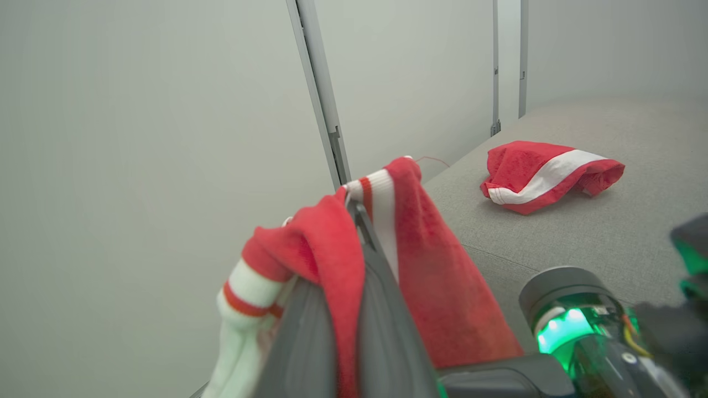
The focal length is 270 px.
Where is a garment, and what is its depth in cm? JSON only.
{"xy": [537, 169], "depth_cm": 43.5}
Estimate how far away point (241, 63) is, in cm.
54.9
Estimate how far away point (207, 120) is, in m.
0.523
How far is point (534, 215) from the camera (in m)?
0.438
